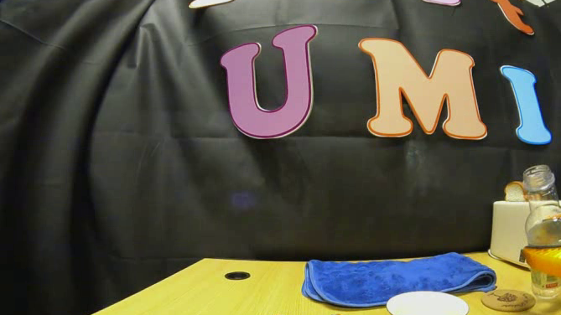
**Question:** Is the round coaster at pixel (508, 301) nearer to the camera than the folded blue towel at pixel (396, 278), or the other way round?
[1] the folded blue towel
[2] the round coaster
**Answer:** 2

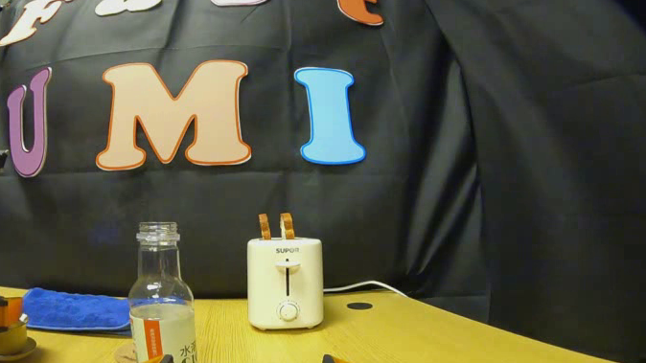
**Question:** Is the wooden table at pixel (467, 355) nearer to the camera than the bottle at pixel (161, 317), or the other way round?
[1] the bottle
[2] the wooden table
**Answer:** 1

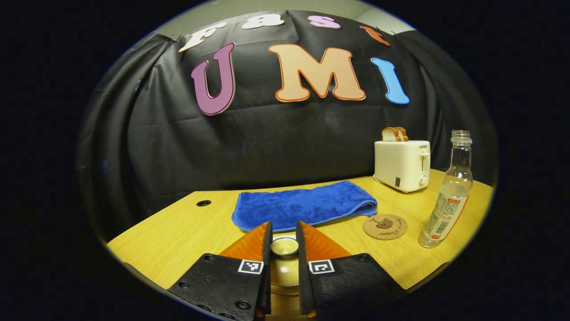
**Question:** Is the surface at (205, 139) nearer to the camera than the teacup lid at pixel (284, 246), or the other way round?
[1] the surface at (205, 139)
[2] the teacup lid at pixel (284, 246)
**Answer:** 2

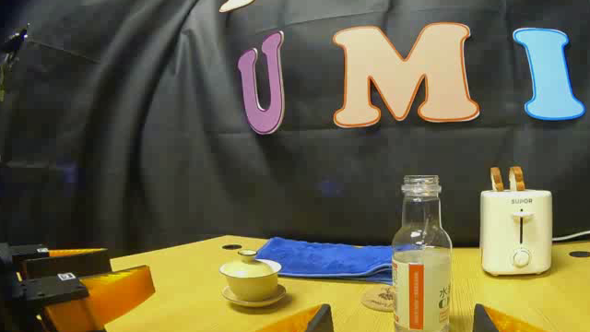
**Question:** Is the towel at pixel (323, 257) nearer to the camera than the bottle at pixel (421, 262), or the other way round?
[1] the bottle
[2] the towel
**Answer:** 1

